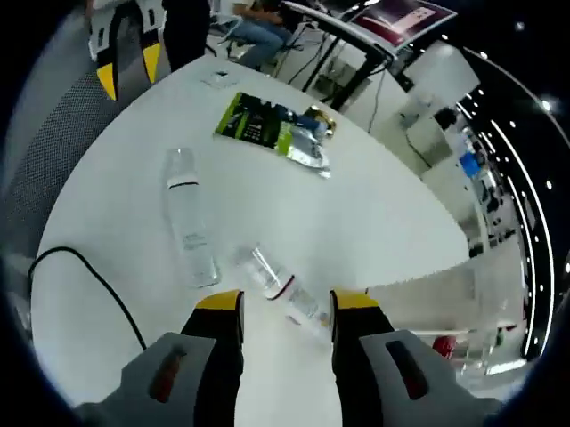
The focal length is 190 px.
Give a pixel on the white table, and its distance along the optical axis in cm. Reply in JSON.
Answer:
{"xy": [374, 222], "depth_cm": 26.4}

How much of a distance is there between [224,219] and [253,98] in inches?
7.96

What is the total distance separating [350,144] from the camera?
0.321 meters

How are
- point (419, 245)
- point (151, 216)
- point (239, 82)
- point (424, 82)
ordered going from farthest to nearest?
point (424, 82) → point (419, 245) → point (239, 82) → point (151, 216)

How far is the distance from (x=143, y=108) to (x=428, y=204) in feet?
2.131

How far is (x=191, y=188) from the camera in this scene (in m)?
0.137

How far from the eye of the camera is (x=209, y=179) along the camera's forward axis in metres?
0.177

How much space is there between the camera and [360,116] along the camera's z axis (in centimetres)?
163.5

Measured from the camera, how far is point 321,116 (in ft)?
1.028

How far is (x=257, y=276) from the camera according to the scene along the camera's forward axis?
0.158m

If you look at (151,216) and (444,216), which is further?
(444,216)

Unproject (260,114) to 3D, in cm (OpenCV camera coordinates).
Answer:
(-3.7, -13.6, 24.2)

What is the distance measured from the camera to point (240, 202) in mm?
183

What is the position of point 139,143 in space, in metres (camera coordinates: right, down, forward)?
(-0.162, -0.073, 0.151)

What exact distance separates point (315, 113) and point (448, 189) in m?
2.547

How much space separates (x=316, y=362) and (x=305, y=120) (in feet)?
1.095

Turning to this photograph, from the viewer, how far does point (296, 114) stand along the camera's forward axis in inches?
10.97

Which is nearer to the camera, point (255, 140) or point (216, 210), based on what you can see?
point (216, 210)
